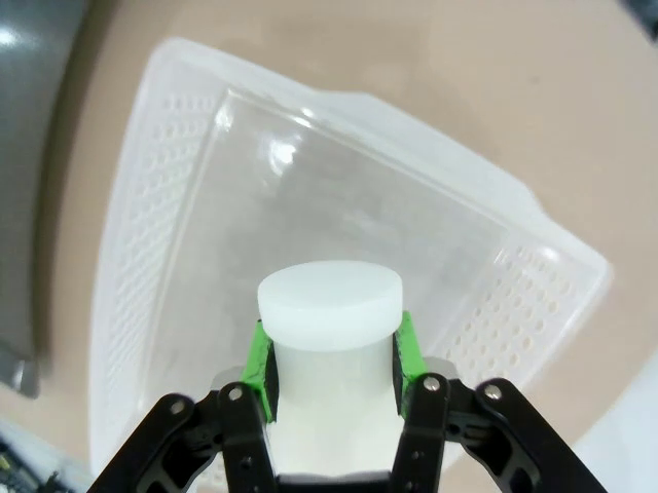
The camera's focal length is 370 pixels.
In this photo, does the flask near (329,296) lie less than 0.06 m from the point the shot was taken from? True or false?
False.

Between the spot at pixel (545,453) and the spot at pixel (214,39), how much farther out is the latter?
0.092 m.

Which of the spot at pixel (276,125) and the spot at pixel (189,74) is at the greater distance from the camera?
The spot at pixel (276,125).

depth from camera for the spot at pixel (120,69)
0.166 m.

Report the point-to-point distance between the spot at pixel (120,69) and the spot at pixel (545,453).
0.246 m.

